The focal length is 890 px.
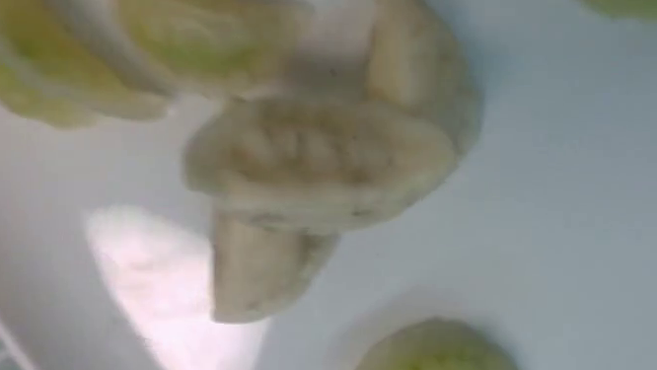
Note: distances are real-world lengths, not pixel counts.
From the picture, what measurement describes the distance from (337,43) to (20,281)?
0.353 feet

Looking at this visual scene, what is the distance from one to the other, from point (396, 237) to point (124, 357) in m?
0.083

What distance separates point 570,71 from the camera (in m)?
0.233

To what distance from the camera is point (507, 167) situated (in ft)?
0.790

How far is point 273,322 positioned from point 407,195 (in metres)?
0.060

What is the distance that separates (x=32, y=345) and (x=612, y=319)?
0.538ft

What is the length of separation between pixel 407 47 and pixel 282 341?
9.0 cm

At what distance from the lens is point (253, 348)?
0.832 ft

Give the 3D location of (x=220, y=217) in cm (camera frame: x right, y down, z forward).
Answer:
(-2.8, 0.9, 23.7)

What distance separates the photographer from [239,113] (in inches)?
8.91

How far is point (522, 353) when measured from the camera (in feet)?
0.828

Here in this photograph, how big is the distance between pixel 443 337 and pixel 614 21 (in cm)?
9.8

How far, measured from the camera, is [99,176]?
0.796 feet

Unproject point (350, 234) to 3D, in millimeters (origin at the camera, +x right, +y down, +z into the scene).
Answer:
(6, 14, 246)

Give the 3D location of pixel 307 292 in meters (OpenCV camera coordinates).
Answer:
(-0.006, 0.030, 0.250)

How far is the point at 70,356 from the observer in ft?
0.840

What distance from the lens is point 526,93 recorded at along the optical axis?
235mm

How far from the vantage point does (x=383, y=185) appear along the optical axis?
0.216 m
